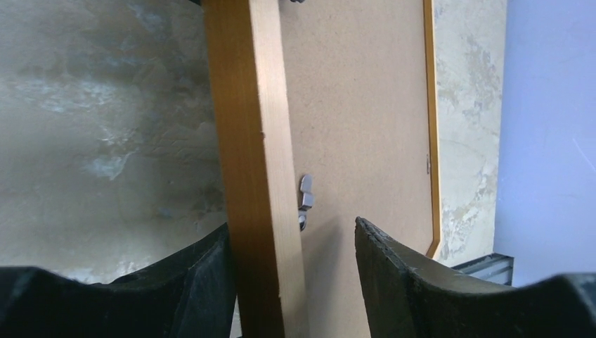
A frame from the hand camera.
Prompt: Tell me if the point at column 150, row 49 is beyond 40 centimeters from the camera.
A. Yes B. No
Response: B. No

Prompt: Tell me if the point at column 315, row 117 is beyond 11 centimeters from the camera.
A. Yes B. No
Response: A. Yes

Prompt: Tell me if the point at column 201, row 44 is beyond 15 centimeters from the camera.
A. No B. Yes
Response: B. Yes

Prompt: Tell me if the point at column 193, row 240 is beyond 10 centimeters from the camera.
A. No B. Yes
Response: B. Yes

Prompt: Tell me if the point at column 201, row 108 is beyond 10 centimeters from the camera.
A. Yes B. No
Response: A. Yes

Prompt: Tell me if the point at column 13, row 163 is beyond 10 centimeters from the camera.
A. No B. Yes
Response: B. Yes

